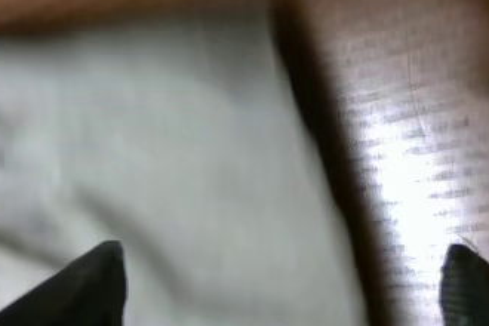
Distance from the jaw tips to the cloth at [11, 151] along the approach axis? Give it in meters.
0.098
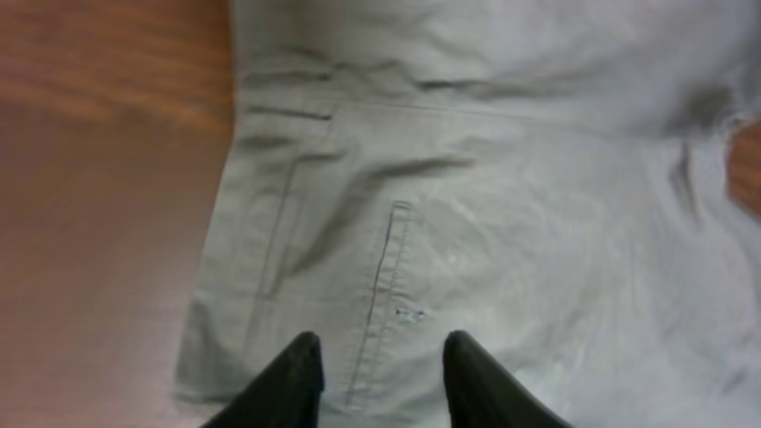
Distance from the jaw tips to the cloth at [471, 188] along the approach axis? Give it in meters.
0.170
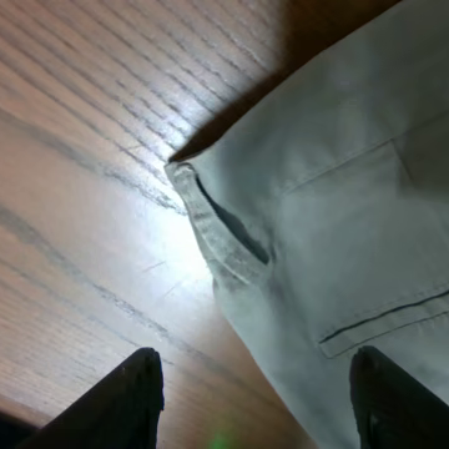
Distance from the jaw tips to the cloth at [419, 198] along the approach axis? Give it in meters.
0.067
